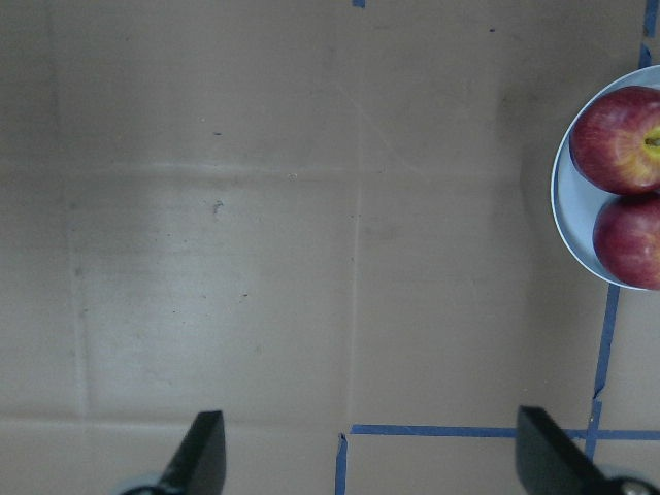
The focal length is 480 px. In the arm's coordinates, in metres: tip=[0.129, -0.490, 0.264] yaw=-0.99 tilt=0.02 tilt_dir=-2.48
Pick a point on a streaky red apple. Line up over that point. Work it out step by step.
Streaky red apple: at (615, 134)
Where the gripper would land: (347, 278)
Offset right in the image ≈ 0.184 m
Offset up in the image ≈ 0.110 m
Image right, in the arm's axes = (cos(yaw), sin(yaw)) = (cos(-0.99), sin(-0.99)) = (0.549, -0.836)
Image up, in the arm's axes = (-sin(yaw), cos(yaw)) = (0.836, 0.549)
Move = offset right × image right + offset up × image up = 0.184 × (0.549, -0.836) + 0.110 × (0.836, 0.549) = (0.193, -0.093) m
Goal = tip + move = (0.129, -0.490) + (0.193, -0.093) = (0.322, -0.583) m
Distance to move = √(0.193² + (-0.093)²) = 0.214 m
Lined up already (within 0.02 m)? 0.214 ≥ 0.02, so no
